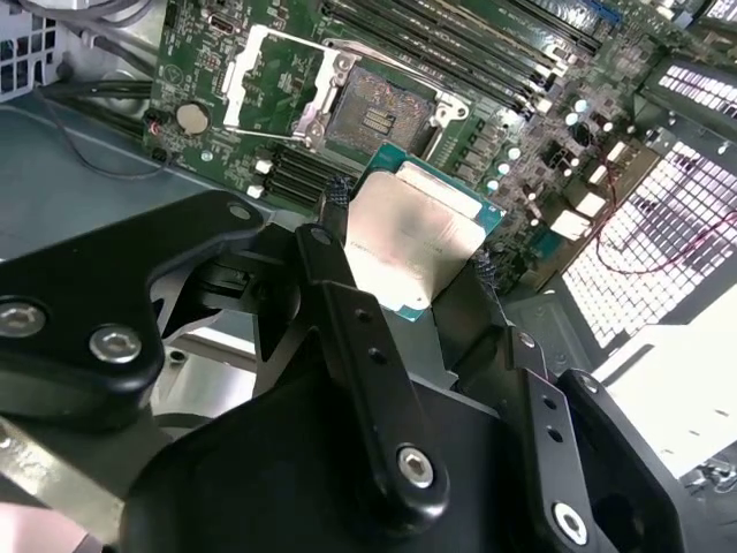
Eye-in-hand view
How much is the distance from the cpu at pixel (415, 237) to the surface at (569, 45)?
20.9 cm

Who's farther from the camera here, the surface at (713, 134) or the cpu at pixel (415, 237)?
the surface at (713, 134)

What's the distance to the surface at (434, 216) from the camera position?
14.5 cm

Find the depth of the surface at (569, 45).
27.3 cm

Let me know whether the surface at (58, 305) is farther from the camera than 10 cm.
no

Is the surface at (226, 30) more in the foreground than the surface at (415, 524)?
no

